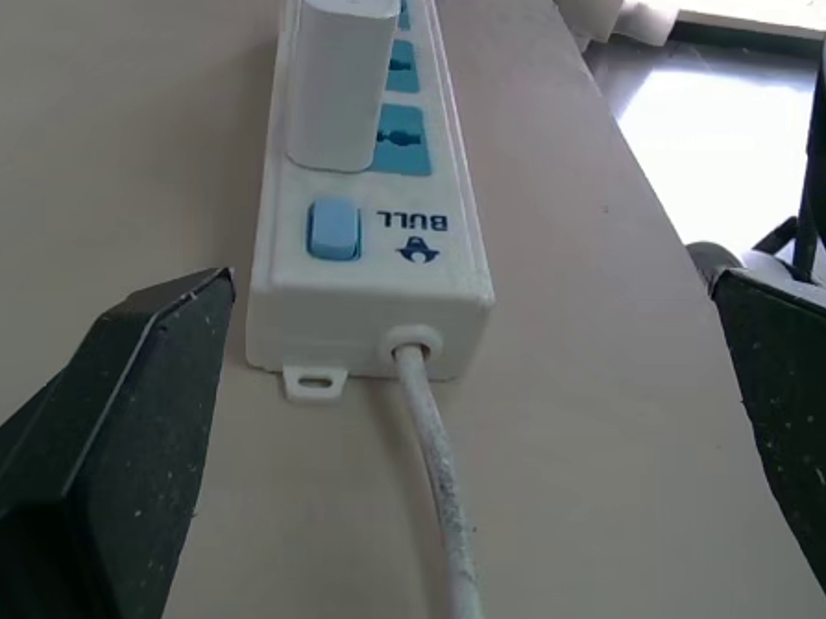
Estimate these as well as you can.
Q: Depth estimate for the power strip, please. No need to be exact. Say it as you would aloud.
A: seventeen centimetres
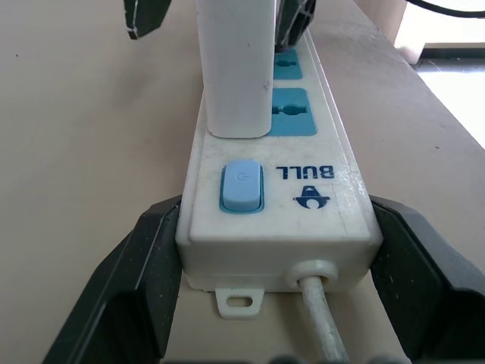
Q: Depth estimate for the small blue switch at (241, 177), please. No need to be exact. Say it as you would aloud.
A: nine centimetres
